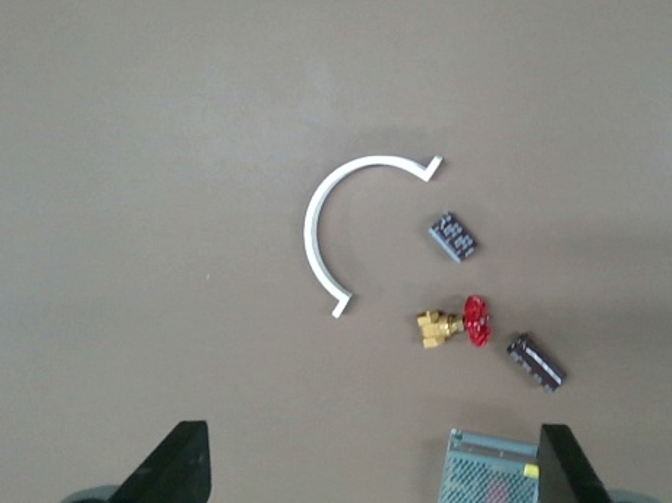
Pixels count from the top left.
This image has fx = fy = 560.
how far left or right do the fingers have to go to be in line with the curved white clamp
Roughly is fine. 30 mm to the left
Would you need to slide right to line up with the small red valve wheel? Yes
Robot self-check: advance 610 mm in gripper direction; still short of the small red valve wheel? No
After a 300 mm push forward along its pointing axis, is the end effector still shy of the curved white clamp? Yes
